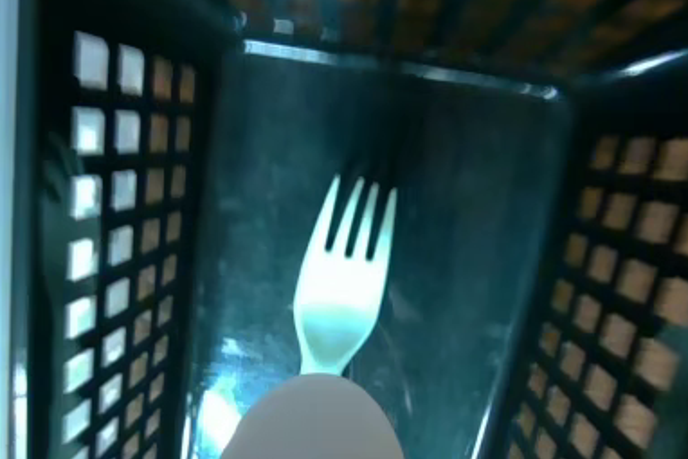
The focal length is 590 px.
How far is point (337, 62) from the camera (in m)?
0.16
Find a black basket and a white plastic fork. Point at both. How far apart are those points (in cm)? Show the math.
Black basket: pixel (681, 98), depth ~ 11.4 cm
White plastic fork: pixel (341, 281), depth ~ 17.7 cm
Difference across the image ~ 7.2 cm
Depth difference = 17.7 - 11.4 = 6.3 cm
Straight-line distance = sqrt(difference across the image**2 + depth difference**2) = sqrt(7.2**2 + 6.3**2) = 9.6 cm
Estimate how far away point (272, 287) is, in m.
0.18
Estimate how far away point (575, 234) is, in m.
0.15
